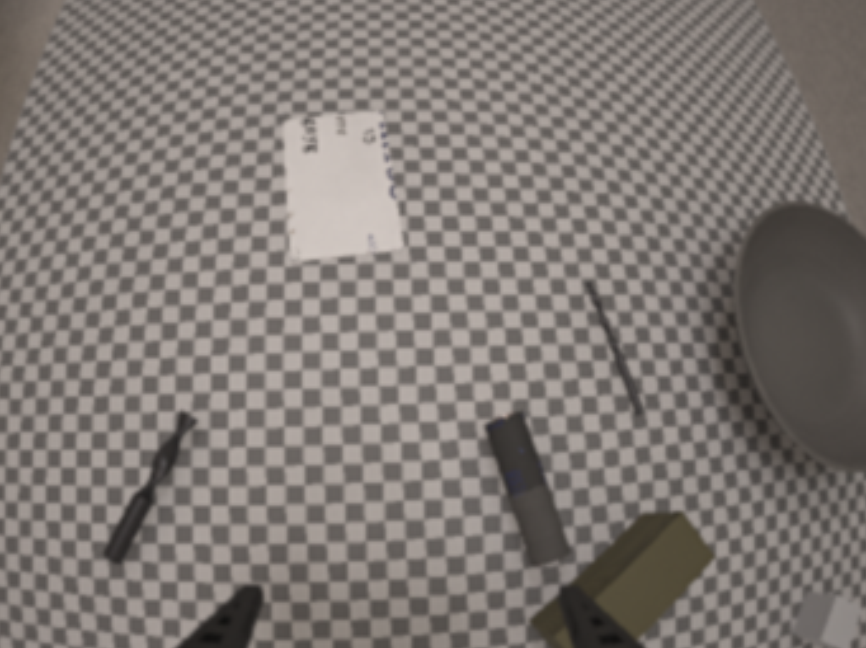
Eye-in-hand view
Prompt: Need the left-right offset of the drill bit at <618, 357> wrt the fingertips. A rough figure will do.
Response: right: 10cm

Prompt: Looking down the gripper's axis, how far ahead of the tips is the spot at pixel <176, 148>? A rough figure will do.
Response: 20cm

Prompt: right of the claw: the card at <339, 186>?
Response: no

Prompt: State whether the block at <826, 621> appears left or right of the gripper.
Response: right

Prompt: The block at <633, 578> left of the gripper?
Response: no

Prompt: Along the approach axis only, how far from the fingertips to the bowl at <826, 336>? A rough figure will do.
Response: 17cm

